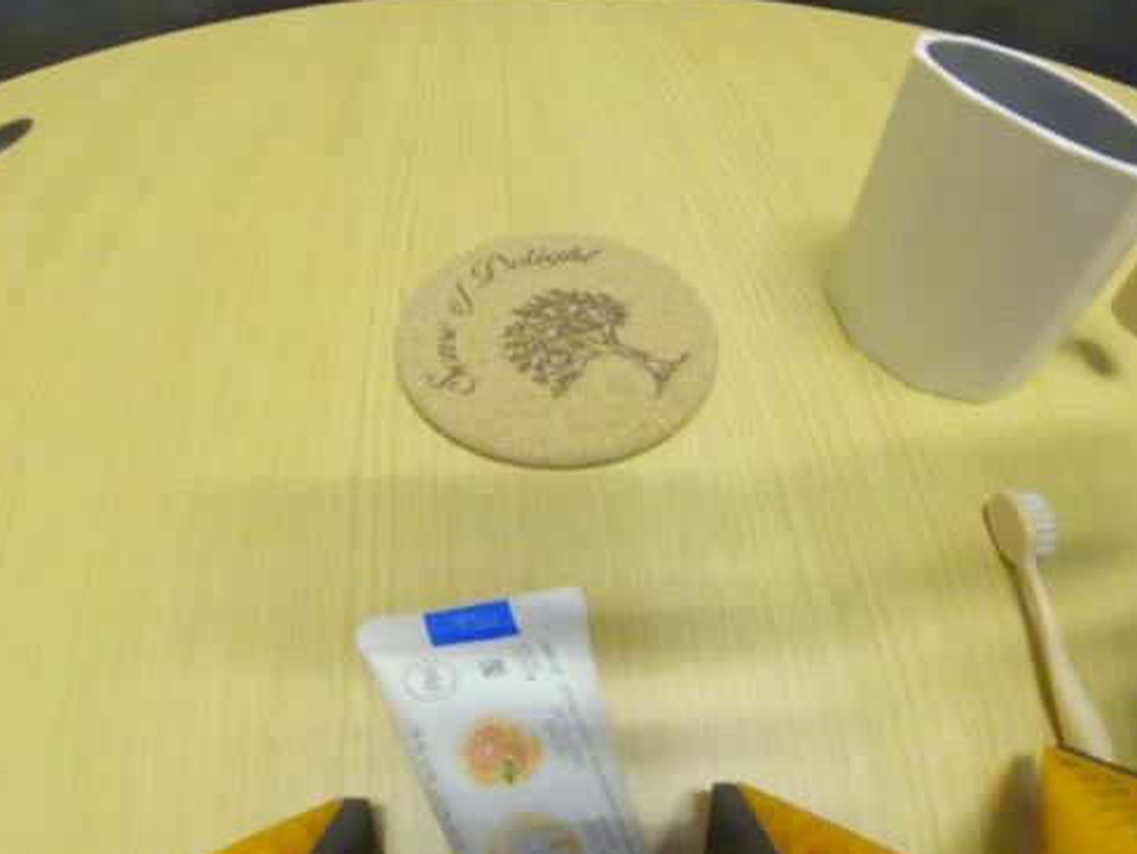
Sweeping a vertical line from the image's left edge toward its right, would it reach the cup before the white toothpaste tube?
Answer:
no
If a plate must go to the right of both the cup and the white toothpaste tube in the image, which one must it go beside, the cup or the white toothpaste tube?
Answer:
the cup
